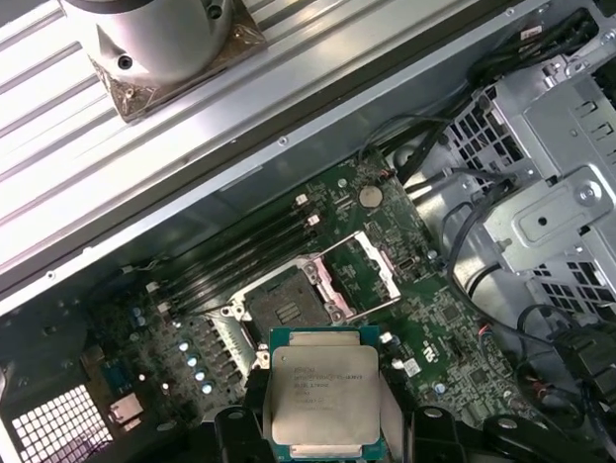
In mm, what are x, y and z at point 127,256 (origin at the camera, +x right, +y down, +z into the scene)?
(-129, 18, 278)

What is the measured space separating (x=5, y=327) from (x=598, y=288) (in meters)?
0.39

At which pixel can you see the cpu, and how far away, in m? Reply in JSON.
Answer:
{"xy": [324, 399], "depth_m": 0.154}

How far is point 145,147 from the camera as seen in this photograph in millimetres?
379

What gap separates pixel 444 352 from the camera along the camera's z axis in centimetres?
33.9

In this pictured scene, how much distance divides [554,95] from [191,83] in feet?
1.00

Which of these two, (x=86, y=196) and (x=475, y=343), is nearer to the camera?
(x=475, y=343)

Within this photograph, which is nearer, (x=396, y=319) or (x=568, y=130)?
(x=568, y=130)

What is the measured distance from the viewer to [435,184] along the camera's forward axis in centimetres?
36.5

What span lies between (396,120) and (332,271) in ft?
0.46

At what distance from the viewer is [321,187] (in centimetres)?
35.1

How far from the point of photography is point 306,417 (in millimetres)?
152

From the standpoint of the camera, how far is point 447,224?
14.23 inches

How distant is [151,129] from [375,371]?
327 millimetres

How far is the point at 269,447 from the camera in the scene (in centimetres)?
9.4

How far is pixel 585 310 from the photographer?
1.004 feet

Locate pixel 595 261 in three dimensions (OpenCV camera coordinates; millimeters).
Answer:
(195, 20, 266)

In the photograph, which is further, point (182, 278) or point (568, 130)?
point (182, 278)
